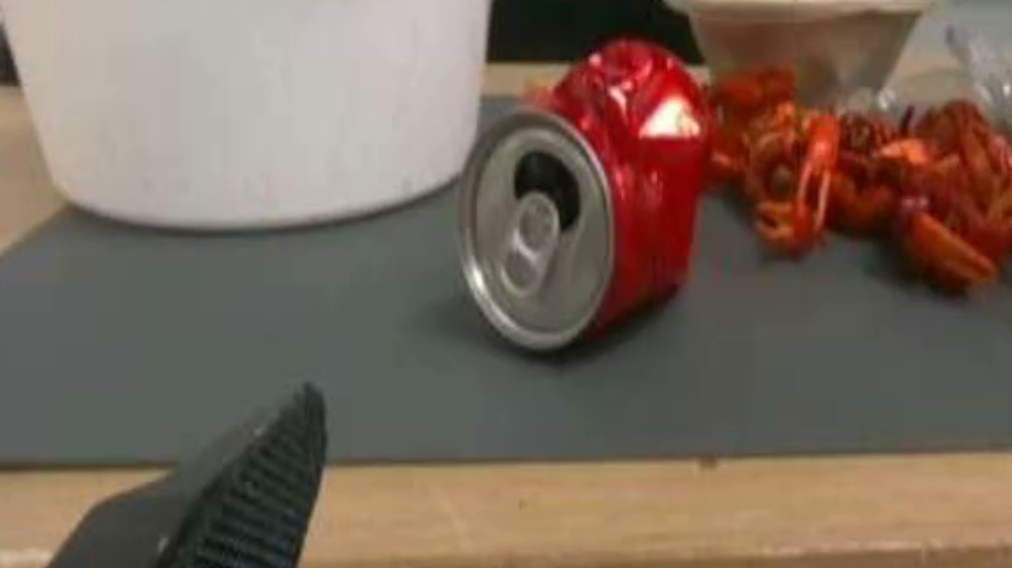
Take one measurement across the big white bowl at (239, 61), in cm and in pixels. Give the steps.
Actual size ~ 18.1 cm
Opposite edges: (15, 54), (483, 69)
Size in the image = sqrt((483 - 15)**2 + (69 - 54)**2) = 468 px
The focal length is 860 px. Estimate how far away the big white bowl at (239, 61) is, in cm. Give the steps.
Depth = focal length * actual size / size in the image = 860 * 18.1 / 468 = 33.3 cm
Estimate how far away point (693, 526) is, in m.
0.195
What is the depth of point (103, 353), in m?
0.250
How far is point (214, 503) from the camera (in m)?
0.090
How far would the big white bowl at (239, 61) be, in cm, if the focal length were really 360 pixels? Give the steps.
Depth = focal length * actual size / size in the image = 360 * 18.1 / 468 = 13.9 cm
